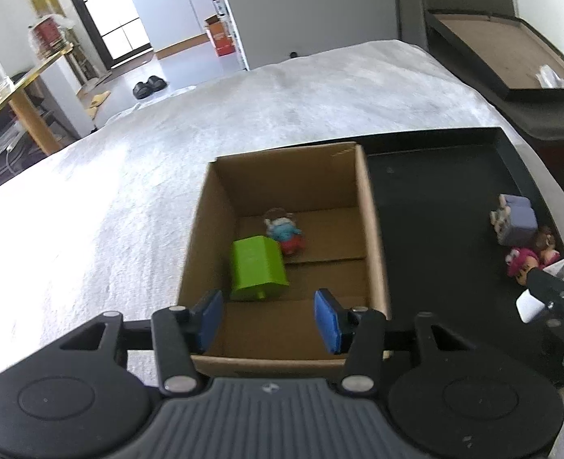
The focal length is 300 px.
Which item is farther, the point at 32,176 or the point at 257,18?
the point at 257,18

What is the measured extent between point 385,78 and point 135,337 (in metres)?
0.575

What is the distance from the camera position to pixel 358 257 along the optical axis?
0.294 m

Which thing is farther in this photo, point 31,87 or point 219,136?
point 31,87

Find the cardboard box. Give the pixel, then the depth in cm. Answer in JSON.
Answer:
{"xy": [369, 212], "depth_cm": 23.3}

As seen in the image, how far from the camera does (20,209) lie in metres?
0.548

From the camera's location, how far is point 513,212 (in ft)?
0.823

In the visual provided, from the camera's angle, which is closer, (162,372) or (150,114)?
(162,372)

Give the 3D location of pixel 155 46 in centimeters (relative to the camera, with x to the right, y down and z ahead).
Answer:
(-106.9, -156.2, 209.4)

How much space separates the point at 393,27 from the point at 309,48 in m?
0.499

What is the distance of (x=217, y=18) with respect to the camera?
1662 millimetres

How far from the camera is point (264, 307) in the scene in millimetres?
285

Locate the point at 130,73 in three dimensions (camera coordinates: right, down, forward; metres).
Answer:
(-1.319, -1.376, 2.181)

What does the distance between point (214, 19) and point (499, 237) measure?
6.913ft

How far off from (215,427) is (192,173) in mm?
443

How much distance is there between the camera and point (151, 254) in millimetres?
362

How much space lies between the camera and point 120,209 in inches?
17.15

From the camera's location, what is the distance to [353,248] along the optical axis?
301mm
